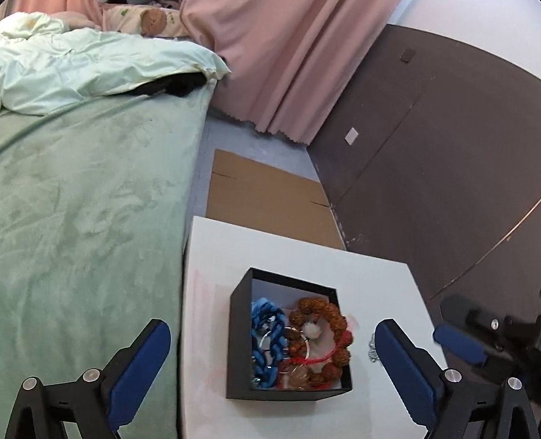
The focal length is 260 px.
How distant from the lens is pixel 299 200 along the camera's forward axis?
136.1cm

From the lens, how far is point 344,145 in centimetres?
146.4

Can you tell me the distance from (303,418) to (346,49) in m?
1.760

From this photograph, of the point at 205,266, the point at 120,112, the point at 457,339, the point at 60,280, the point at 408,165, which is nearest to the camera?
the point at 457,339

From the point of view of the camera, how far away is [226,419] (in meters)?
0.174

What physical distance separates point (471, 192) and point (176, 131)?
90.6cm

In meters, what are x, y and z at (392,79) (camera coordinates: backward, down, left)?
(-1.158, -0.807, -0.670)

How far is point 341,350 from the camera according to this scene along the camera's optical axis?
20.7 cm

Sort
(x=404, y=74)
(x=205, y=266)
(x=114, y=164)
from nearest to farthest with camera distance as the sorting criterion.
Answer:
(x=205, y=266)
(x=114, y=164)
(x=404, y=74)

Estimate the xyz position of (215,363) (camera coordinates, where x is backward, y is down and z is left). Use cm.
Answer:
(-21.2, 13.7, 5.4)

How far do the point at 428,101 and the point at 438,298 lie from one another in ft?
2.778

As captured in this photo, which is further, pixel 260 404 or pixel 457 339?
pixel 260 404

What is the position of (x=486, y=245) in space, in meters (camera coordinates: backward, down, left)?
(-0.584, 0.059, -0.679)

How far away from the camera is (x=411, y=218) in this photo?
91.1 centimetres

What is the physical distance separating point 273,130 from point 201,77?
1.057m

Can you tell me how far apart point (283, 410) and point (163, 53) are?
84.1cm

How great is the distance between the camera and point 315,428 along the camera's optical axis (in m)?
0.196

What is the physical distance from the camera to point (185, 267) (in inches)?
11.19

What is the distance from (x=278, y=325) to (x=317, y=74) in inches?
63.93

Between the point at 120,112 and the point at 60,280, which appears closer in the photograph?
the point at 60,280

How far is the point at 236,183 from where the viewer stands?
4.026 ft

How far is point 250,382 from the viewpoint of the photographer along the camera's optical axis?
16.1 centimetres

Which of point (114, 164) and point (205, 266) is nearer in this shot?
point (205, 266)
